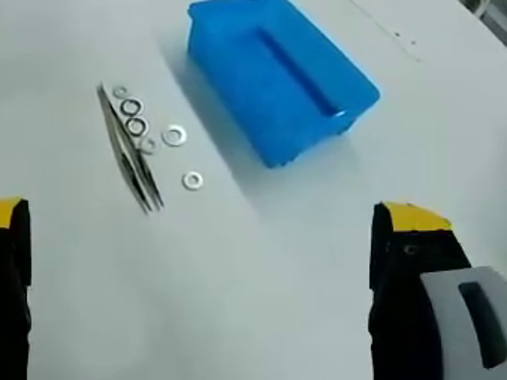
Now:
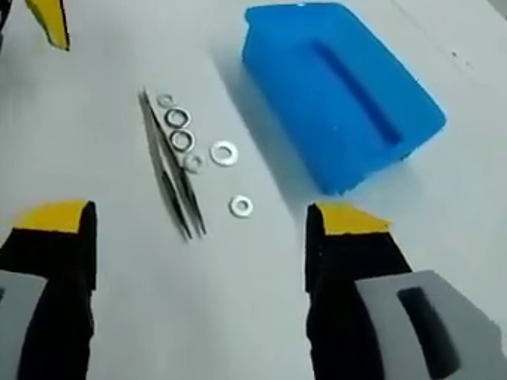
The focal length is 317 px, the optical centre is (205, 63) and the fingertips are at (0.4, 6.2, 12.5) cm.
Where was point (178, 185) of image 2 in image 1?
[136, 165]
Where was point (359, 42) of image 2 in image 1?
[296, 28]
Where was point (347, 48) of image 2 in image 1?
[286, 34]
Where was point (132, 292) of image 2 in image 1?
[99, 266]
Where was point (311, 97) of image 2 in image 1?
[248, 81]
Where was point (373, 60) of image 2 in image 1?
[310, 44]
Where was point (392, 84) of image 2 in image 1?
[328, 65]
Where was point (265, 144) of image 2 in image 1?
[211, 125]
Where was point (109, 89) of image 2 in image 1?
[69, 85]
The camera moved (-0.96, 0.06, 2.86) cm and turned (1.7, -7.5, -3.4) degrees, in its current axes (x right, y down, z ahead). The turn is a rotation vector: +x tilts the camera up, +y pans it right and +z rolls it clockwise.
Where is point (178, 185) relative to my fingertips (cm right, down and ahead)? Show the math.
Same point in image 1: (136, 165)
Lens distortion: small
With the camera's turn undone = (136, 165) rotated by (-1.7, 7.5, 3.4) degrees = (172, 170)
Disparity in y = 170 - 185 = -15 px
Pixels from centre = 170 - 63 = 107 px
Depth = (focal length * move down - pixels from centre * move ahead) / disparity = (317 * 0.06 - 107 * 2.86) / (-15) = (19.02 - 306.02) / (-15) = -287 / (-15) = 19.1 cm
Right of the camera ~ -1.7 cm
Down from the camera ~ 7.8 cm
Offset = (right, down, depth) - fingertips = (-1.7, 7.8, 19.1) - (0.4, 6.2, 12.5) = (-2.1, 1.6, 6.6) cm
Between the fingers? no
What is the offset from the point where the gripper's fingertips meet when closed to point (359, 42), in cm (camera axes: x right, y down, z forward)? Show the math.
Same point in image 1: (296, 28)
Lens distortion: too large to triangulate
Estimated depth ~ 29.0 cm
Right of the camera ~ 15.5 cm
Down from the camera ~ -2.1 cm
Offset = (right, down, depth) - fingertips = (15.5, -2.1, 29.0) - (0.4, 6.2, 12.5) = (15.1, -8.3, 16.5) cm
Between the fingers? no
